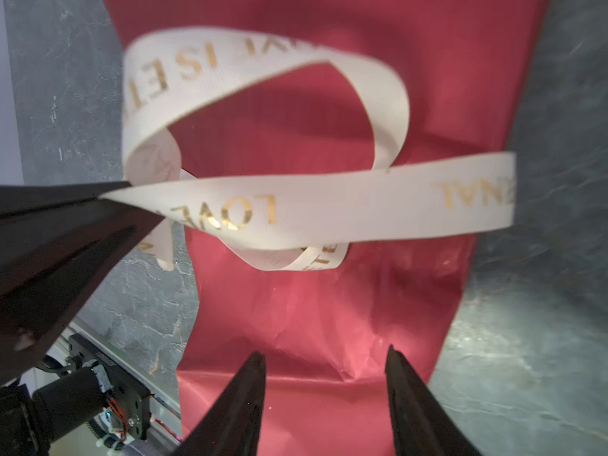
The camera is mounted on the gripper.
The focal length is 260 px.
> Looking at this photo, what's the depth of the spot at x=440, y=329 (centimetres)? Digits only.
11.4
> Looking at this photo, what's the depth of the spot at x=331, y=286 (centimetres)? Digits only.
14.0
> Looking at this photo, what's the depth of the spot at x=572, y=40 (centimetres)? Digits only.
9.6
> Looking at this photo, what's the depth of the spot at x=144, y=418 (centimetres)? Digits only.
33.6
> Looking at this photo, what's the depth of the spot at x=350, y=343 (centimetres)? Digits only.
13.5
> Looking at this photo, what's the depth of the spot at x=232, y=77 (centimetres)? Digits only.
7.1
